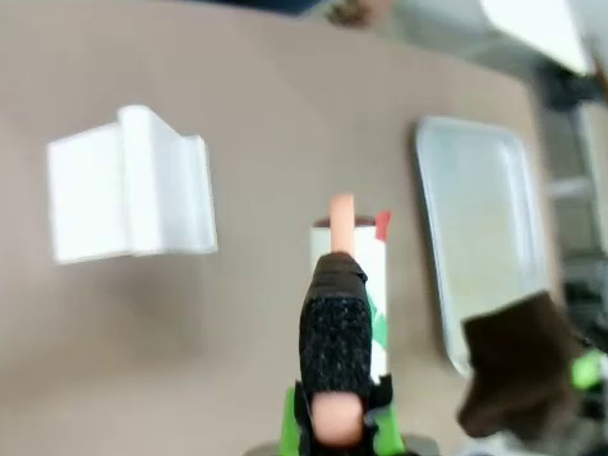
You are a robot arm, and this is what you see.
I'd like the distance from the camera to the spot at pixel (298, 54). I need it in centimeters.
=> Close to 53.5 cm.
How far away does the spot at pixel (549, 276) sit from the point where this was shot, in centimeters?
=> Around 85.2 cm.
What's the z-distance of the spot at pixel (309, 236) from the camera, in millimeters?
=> Estimated at 515 mm.
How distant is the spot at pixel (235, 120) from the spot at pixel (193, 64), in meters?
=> About 0.075 m apart.
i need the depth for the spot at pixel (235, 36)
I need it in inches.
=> About 19.2 in from the camera.
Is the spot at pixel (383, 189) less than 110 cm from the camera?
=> yep
